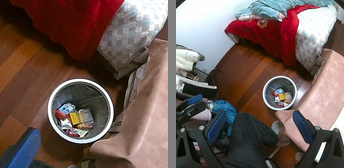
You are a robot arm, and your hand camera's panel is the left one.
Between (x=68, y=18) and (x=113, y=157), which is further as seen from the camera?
(x=68, y=18)

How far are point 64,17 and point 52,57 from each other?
1.005 feet

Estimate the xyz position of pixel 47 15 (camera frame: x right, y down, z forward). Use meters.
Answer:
(-0.210, -0.376, 0.794)

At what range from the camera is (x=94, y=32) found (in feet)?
2.401

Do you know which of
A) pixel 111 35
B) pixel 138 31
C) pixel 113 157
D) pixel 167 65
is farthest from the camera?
pixel 111 35

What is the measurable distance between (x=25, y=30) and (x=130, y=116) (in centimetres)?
92.8

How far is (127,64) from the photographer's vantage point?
783 mm

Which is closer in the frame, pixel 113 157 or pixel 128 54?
pixel 113 157

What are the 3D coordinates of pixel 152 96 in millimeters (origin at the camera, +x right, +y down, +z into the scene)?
(225, 42, 485)

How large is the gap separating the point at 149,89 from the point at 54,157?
0.567 m

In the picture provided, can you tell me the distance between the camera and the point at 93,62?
102.3 cm

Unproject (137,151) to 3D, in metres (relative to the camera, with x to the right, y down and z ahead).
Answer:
(0.142, 0.187, 0.384)

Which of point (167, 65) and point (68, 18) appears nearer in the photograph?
point (167, 65)

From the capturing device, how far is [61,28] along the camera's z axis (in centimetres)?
81.3

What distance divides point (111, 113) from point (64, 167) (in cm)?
39.6

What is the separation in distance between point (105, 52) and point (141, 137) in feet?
1.643

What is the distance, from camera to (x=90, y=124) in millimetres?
741

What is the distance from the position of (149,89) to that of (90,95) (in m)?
0.258

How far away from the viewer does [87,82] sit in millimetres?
627

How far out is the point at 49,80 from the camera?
0.909 metres

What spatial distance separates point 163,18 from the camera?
0.636m

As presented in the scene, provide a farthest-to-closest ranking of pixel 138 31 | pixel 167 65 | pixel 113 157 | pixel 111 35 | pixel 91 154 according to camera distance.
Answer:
pixel 111 35, pixel 138 31, pixel 167 65, pixel 91 154, pixel 113 157

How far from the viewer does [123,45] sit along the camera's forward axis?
70.0cm
